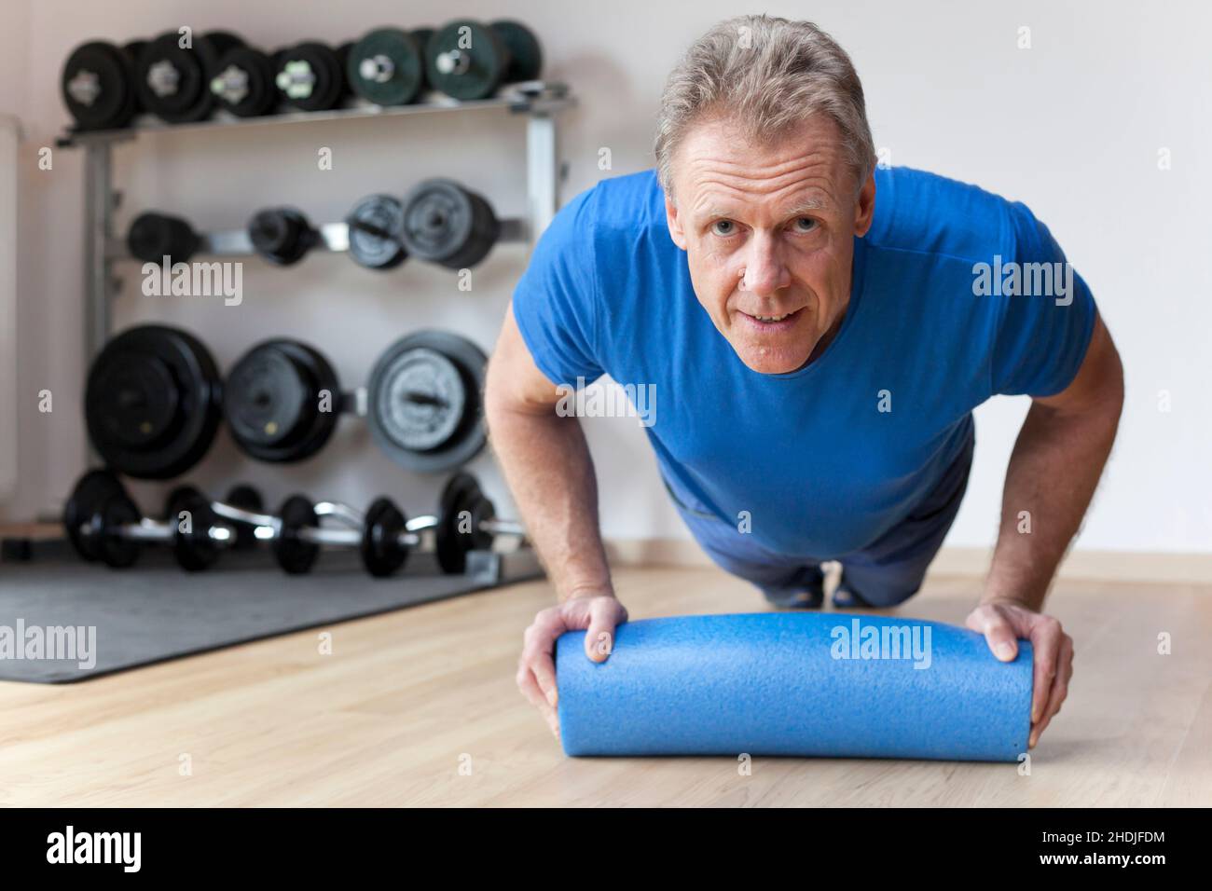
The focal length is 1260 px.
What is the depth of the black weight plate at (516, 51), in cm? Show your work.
Endpoints: (511, 19), (526, 81)
Real span ≈ 18.0 cm
Apparent span = √((526 − 511)² + (81 − 19)²) = 64 px
Depth = focal length × real span / apparent span = 1260 × 18.0 / 64 = 354.4 cm
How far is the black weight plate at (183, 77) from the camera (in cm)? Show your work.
Endpoints: (143, 47), (244, 46)
Real span ≈ 29.8 cm
Apparent span = √((244 − 143)² + (47 − 46)²) = 101 px
Depth = focal length × real span / apparent span = 1260 × 29.8 / 101 = 371.8 cm
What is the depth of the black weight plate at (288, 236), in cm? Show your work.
Endpoints: (247, 236), (320, 236)
Real span ≈ 20.7 cm
Apparent span = 320 − 247 = 73 px
Depth = focal length × real span / apparent span = 1260 × 20.7 / 73 = 357.3 cm
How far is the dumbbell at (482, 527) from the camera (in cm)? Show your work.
Endpoints: (451, 475), (490, 551)
Real span ≈ 22.2 cm
Apparent span = √((490 − 451)² + (551 − 475)²) = 85 px
Depth = focal length × real span / apparent span = 1260 × 22.2 / 85 = 329.1 cm
